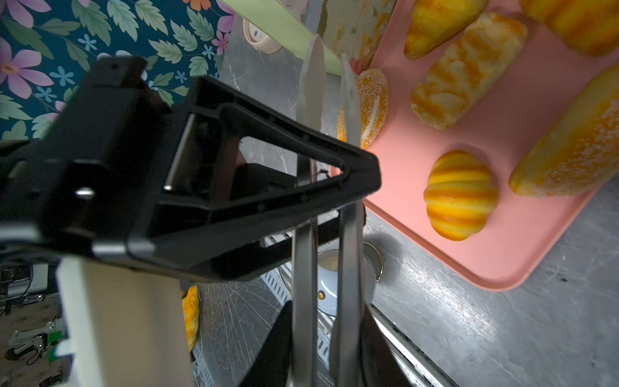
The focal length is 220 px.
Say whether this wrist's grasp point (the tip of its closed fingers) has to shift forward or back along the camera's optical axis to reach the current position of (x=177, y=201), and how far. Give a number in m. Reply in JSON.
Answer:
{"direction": "back", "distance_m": 0.028}

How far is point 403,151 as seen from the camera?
0.30 m

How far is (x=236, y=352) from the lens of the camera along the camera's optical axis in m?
0.50

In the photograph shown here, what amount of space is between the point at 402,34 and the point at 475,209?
23.7 cm

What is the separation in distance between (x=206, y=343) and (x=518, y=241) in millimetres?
716

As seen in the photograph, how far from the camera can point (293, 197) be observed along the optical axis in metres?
0.08

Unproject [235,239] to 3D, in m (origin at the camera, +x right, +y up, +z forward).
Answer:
(-0.030, -0.017, 0.075)

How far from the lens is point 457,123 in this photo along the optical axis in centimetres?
26.0

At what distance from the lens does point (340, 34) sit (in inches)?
10.16

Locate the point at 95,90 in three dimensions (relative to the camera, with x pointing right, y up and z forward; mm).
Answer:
(-80, 31, 76)

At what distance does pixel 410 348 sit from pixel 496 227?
0.18m

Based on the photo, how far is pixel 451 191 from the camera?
22.1 centimetres

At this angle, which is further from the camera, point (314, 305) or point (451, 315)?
point (451, 315)

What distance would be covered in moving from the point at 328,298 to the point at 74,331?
214mm

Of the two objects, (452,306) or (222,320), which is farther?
(222,320)

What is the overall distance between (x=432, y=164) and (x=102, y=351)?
0.991 ft

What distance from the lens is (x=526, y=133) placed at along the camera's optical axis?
22.4 cm

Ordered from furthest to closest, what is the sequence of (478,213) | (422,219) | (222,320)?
(222,320), (422,219), (478,213)

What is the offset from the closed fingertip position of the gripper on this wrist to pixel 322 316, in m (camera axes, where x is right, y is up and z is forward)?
(-0.001, -0.154, 0.271)

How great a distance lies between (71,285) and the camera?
2.75 inches

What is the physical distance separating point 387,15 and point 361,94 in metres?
0.12

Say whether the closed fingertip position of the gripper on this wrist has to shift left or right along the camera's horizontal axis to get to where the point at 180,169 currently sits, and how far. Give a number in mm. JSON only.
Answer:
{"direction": "left", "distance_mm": 46}

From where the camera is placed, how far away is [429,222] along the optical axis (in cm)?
27.6

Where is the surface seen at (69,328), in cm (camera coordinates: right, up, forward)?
(-8.0, -4.2, 6.9)

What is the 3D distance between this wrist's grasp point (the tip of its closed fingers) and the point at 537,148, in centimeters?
22.3

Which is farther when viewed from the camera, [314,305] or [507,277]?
[507,277]

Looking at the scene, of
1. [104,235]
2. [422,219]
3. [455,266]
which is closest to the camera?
[104,235]
